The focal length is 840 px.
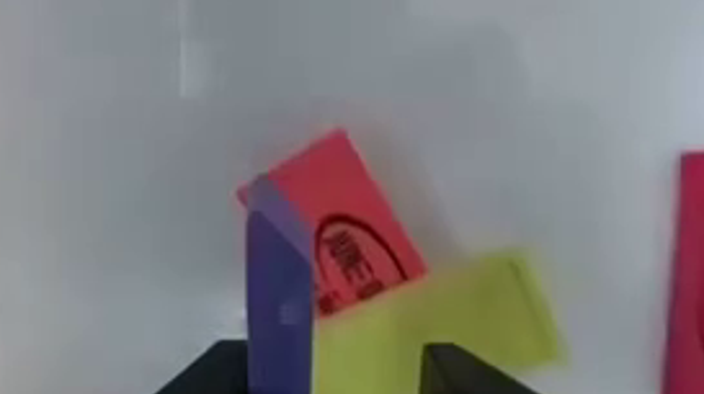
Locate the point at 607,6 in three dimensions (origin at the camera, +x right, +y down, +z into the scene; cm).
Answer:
(4.0, -3.0, 13.9)

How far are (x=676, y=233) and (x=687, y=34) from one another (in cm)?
3.3

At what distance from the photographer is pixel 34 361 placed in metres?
0.142

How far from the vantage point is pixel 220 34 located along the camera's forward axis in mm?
134

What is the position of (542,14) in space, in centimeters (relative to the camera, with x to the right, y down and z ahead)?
(3.0, -2.9, 13.9)

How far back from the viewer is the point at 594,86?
14.2 centimetres

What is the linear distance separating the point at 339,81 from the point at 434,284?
0.120 feet

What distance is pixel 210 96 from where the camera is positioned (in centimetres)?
13.6

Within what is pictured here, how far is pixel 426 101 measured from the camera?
0.458ft

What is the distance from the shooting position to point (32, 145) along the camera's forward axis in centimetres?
13.4

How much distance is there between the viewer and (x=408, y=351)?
0.454 ft

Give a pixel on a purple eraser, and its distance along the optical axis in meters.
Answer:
(274, 387), 0.095 meters

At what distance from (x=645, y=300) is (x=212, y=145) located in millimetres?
80

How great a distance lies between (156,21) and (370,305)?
5.7cm

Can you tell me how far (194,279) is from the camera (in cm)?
14.2
